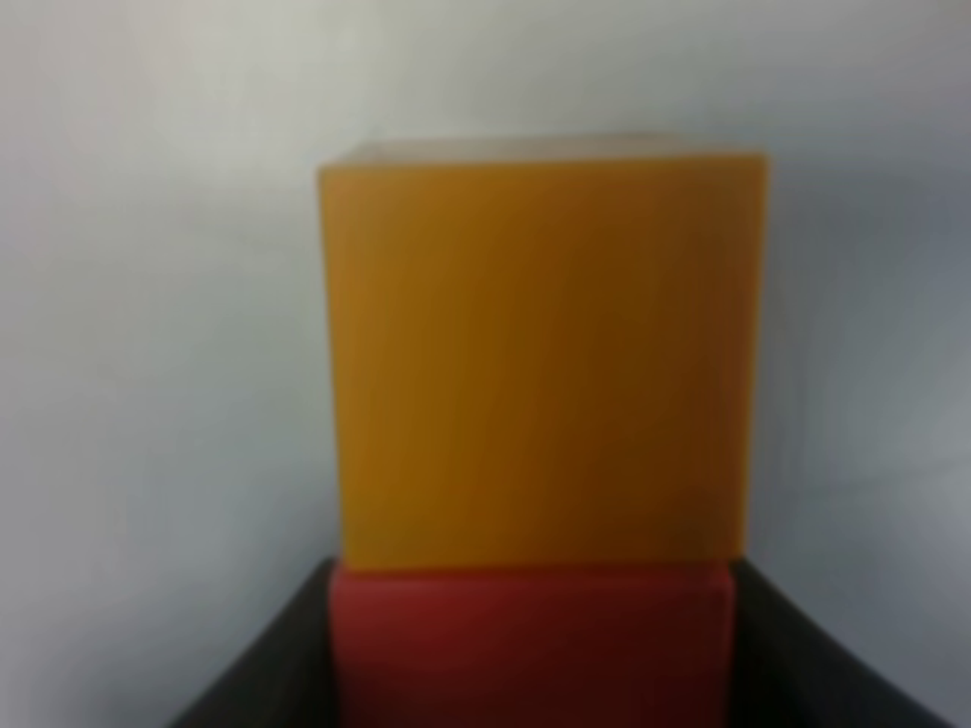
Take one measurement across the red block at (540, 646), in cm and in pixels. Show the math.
True span: about 4.3 cm
Endpoints: (334, 646), (730, 646)
Span in pixels = 730 - 334 = 396 px
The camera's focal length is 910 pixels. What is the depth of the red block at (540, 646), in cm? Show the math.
Depth = focal length * true span / span in pixels = 910 * 4.3 / 396 = 9.9 cm
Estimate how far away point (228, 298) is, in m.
0.125
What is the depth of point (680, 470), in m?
0.098
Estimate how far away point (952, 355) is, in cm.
13.5
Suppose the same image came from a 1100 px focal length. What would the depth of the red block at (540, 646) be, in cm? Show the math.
Depth = focal length * true span / span in pixels = 1100 * 4.3 / 396 = 11.9 cm
